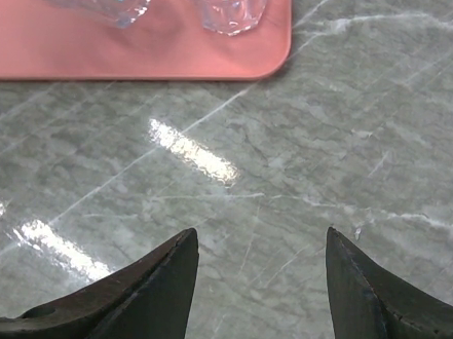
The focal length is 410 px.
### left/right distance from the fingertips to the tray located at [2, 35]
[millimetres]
Left: 244mm

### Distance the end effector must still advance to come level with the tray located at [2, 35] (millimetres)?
258mm

